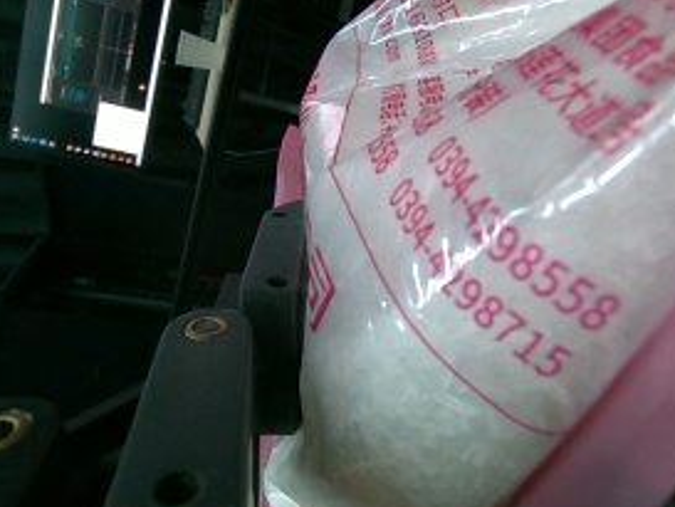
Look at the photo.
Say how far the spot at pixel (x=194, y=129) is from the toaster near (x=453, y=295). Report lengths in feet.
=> No toaster in view, so I can't say.
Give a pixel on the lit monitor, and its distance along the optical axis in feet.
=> (x=95, y=55), 5.1 ft
